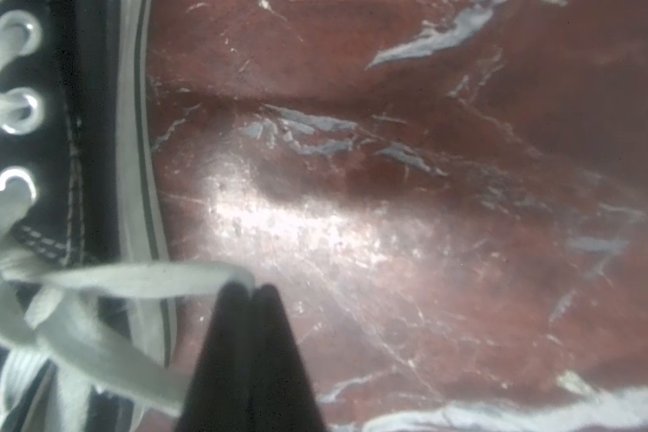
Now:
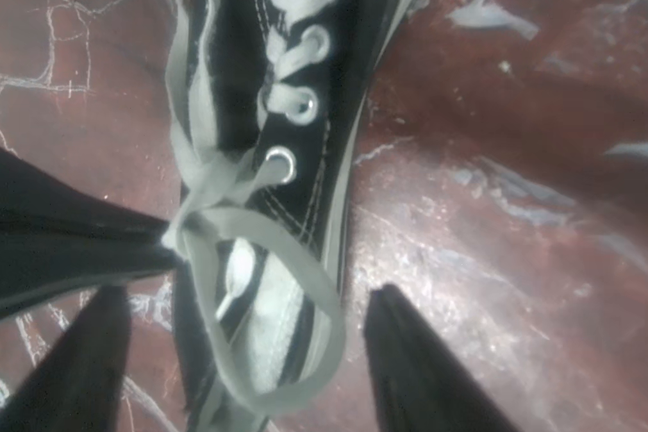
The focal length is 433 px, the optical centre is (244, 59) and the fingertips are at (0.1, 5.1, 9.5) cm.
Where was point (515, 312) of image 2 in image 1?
[332, 251]
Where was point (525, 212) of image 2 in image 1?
[316, 148]
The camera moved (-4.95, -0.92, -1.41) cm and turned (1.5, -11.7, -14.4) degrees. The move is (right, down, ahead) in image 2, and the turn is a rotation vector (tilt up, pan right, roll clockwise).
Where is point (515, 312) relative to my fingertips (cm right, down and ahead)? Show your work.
Match in image 1: (332, 251)
Lens distortion: small
Corrected for the turn = (332, 251) rotated by (-1.5, 11.7, 14.4) degrees = (373, 304)
Disparity in x = 373 - 515 = -142 px
Pixels from centre = 373 - 244 = 129 px
Depth = (focal length × move right - pixels from centre × move ahead) / disparity = (433 × (-4.95) - 129 × (-1.41)) / (-142) = (-2143.35 - (-181.89)) / (-142) = -1961.46 / (-142) = 13.8 cm
Right of the camera ≈ 8.7 cm
Down from the camera ≈ 7.5 cm
Offset = (right, down, depth) - fingertips = (8.7, 7.5, 13.8) - (0.1, 5.1, 9.5) = (8.6, 2.4, 4.3) cm
Between the fingers? no
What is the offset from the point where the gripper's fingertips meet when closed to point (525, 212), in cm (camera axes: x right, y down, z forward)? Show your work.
Match in image 1: (316, 148)
Lens distortion: small
Corrected for the turn = (316, 148) rotated by (-1.5, 11.7, 14.4) degrees = (383, 192)
Disparity in x = 383 - 525 = -142 px
Pixels from centre = 383 - 244 = 139 px
Depth = (focal length × move right - pixels from centre × move ahead) / disparity = (433 × (-4.95) - 139 × (-1.41)) / (-142) = (-2143.35 - (-195.99)) / (-142) = -1947.36 / (-142) = 13.7 cm
Right of the camera ≈ 8.9 cm
Down from the camera ≈ 4.5 cm
Offset = (right, down, depth) - fingertips = (8.9, 4.5, 13.7) - (0.1, 5.1, 9.5) = (8.8, -0.6, 4.2) cm
Between the fingers? no
